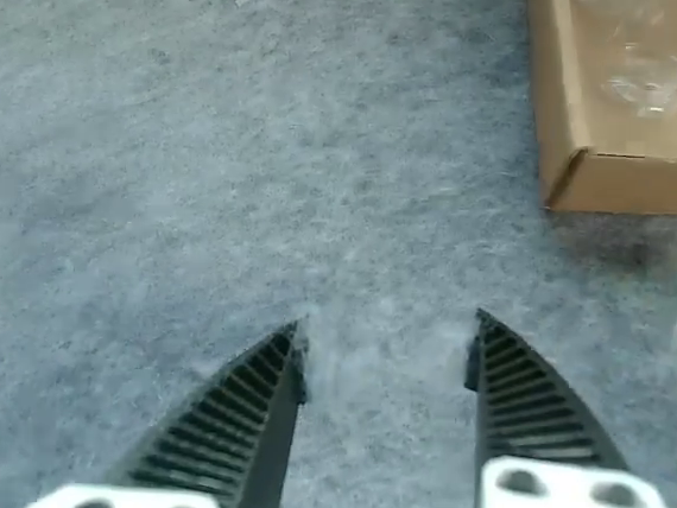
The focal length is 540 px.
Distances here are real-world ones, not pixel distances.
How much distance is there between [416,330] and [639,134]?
11.8cm

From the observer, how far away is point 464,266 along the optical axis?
0.655 feet

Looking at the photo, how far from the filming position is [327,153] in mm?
224

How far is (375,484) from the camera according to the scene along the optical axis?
175 mm

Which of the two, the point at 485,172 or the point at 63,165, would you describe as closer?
the point at 485,172

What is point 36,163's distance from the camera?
9.32 inches

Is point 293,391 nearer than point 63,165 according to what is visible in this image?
Yes

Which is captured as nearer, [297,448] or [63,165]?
[297,448]

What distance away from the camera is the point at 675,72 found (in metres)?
0.220

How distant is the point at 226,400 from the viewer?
0.102 metres

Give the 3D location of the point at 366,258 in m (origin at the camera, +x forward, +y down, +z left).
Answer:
(0.205, 0.002, -0.011)

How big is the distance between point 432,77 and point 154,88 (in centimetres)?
12.5

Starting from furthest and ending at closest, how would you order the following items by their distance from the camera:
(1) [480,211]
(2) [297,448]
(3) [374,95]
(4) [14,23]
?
(4) [14,23] > (3) [374,95] > (1) [480,211] > (2) [297,448]

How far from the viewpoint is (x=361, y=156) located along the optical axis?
22.2cm

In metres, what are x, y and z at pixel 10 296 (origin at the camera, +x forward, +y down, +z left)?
(0.214, 0.017, 0.130)

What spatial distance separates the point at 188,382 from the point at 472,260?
11.3cm

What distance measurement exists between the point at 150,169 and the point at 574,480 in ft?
0.664

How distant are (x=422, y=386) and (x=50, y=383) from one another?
13.6 cm

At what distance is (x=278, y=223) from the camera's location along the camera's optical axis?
21.4 cm

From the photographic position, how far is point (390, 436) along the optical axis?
0.180 m

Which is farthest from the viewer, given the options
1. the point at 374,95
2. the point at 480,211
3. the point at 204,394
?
the point at 374,95

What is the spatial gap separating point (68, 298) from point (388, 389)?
0.424 feet

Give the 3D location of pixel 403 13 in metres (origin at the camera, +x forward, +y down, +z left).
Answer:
(0.248, -0.111, -0.030)
